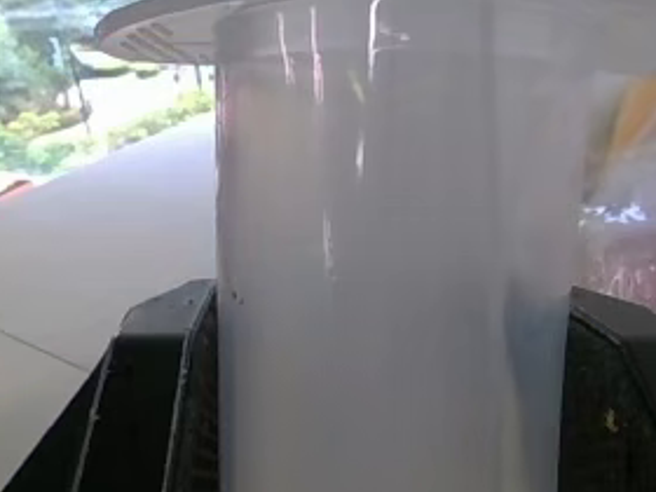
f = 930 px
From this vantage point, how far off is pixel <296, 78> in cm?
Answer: 8.1
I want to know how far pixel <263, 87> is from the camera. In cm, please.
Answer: 8.3
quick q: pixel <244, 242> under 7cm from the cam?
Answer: No.
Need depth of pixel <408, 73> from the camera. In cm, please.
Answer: 7.9
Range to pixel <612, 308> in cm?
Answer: 8.8
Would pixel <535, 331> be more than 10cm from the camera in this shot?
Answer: No.
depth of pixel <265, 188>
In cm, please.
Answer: 8.4
